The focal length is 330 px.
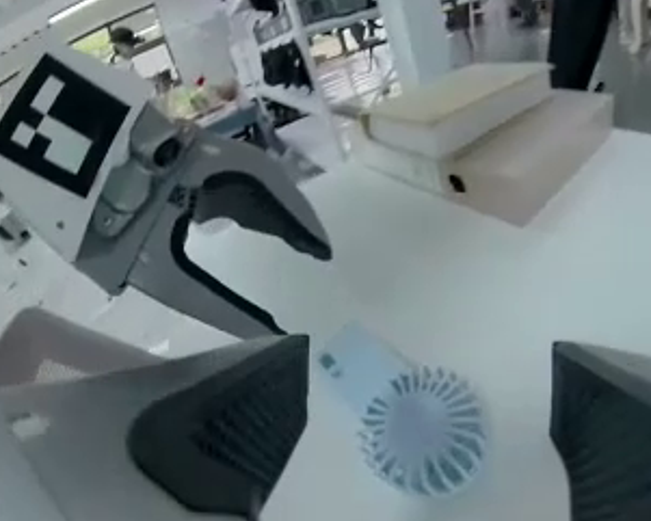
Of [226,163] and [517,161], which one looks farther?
[517,161]

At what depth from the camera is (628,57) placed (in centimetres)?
157.3

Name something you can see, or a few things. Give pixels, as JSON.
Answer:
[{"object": "fan", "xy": [416, 424]}]

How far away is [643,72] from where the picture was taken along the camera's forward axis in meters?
1.316

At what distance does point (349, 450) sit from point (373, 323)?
0.101m

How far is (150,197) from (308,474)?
189 mm

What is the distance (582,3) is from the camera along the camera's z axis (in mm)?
375

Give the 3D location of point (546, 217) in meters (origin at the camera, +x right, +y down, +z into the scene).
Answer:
(0.211, -0.034, 0.265)

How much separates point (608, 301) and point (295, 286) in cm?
28.5

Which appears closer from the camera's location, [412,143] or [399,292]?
[399,292]

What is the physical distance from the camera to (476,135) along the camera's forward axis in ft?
0.968

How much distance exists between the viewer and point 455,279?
26.7 centimetres

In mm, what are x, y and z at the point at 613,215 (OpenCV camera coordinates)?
(264, -30, 225)

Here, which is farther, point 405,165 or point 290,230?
point 405,165

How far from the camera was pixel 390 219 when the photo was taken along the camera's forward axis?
1.205 ft

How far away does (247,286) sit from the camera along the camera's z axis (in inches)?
14.98

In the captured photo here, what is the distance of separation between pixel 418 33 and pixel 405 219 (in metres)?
1.425

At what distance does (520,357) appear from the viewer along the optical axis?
7.72 inches
